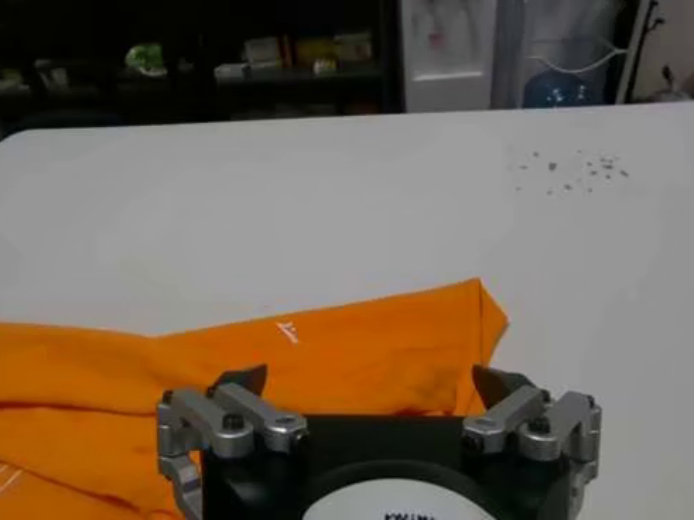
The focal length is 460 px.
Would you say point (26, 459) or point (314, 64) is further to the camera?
point (314, 64)

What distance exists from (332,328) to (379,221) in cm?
14.6

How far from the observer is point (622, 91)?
5.184 ft

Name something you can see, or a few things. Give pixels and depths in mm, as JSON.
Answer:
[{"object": "T-shirt", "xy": [317, 353], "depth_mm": 351}]

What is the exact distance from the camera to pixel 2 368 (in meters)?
0.377

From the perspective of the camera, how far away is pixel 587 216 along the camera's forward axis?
433mm

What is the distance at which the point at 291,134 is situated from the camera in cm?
65.0

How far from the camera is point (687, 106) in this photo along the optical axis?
0.562m

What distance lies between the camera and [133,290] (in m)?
0.441

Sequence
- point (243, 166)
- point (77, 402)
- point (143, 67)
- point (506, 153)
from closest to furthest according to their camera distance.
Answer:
1. point (77, 402)
2. point (506, 153)
3. point (243, 166)
4. point (143, 67)

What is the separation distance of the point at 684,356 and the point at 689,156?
0.913 feet

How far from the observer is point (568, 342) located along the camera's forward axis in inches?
13.08

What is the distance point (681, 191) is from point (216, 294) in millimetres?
454

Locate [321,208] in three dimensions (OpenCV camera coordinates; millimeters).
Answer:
(-28, -56, 503)

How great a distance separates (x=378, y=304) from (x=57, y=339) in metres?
0.272

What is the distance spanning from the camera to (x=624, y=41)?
1.561m

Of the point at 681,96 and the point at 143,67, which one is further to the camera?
the point at 143,67

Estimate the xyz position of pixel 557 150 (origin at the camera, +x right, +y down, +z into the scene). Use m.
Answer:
(0.241, -0.126, 0.528)
